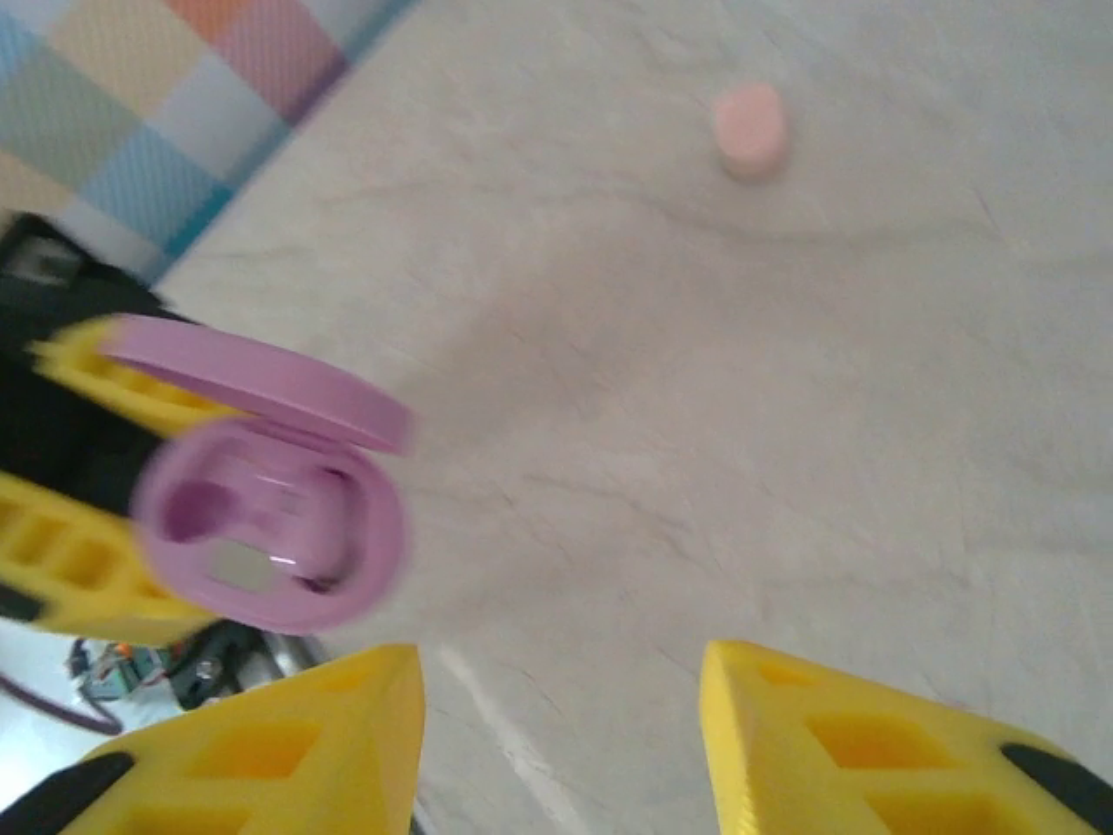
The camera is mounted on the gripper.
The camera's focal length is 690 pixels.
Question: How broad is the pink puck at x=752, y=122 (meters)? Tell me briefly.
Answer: That'd be about 0.042 meters.

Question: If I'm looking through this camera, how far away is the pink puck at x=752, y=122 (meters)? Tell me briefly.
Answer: The camera is 0.410 meters from the pink puck at x=752, y=122.

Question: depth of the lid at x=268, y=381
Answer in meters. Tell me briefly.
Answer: The depth is 0.113 meters.

